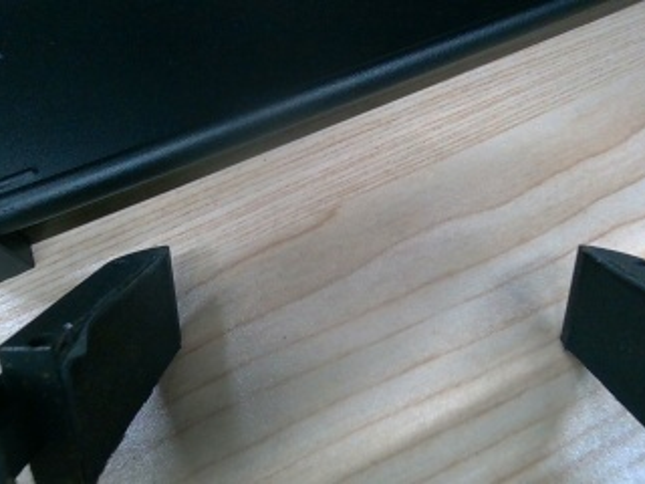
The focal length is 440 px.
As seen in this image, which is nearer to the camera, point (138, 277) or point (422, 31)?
point (138, 277)

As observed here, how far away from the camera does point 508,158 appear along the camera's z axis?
117mm

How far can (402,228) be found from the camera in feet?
0.35

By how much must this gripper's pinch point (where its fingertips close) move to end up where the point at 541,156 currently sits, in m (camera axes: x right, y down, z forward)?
(0.048, -0.031, 0.004)

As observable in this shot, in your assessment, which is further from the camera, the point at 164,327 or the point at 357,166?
the point at 357,166

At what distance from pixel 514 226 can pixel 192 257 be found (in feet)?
0.26

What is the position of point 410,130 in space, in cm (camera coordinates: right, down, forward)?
(2.4, -3.1, 12.0)

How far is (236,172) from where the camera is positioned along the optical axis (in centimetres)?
11.4

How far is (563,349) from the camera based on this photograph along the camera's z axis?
0.306ft

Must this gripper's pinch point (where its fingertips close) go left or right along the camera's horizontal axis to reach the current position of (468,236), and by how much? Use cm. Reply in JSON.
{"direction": "right", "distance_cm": 2.5}

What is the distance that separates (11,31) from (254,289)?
103 mm

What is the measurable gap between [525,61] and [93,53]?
0.409ft

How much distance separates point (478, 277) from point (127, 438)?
82 mm

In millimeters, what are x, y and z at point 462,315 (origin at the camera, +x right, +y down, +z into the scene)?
(31, 16, 97)

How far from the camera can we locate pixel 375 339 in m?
0.10

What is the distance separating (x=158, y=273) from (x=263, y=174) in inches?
1.78

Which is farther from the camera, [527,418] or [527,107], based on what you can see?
[527,107]

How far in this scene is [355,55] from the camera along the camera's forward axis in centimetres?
11.7

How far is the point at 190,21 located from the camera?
0.12m

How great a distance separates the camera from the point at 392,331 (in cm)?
9.6

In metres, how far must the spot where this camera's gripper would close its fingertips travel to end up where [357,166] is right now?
0.03

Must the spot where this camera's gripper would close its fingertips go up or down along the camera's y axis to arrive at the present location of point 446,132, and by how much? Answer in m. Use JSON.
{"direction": "up", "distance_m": 0.038}

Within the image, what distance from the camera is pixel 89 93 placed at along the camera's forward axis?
0.11m

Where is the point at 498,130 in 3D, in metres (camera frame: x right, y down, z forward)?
(0.049, -0.031, 0.121)
